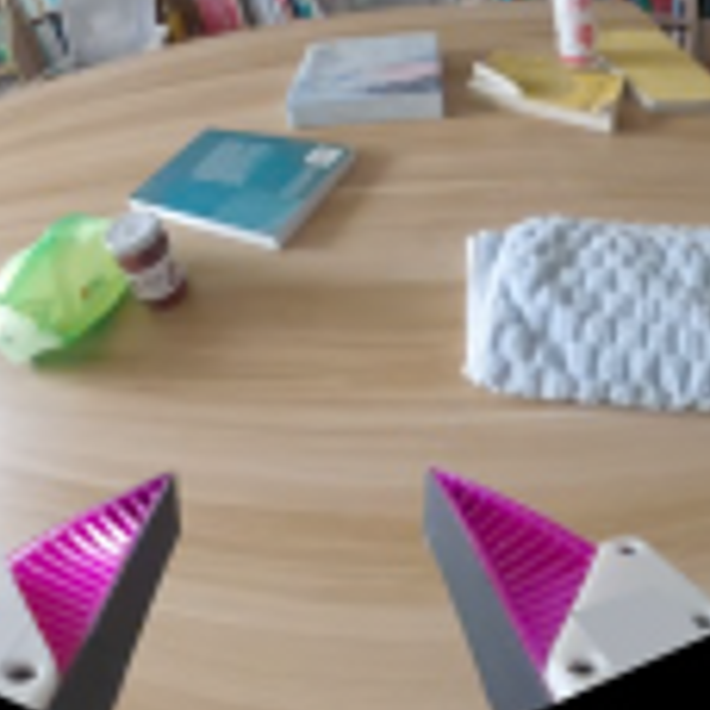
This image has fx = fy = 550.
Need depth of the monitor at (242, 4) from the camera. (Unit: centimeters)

Can't see any monitor

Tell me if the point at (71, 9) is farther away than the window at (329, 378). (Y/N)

Can't see any window

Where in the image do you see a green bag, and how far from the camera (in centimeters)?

(59, 295), 47.7 cm

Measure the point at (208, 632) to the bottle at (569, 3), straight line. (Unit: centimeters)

81.2 cm

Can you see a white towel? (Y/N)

Y

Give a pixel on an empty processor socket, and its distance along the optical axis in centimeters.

Not found

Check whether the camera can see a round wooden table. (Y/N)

Y

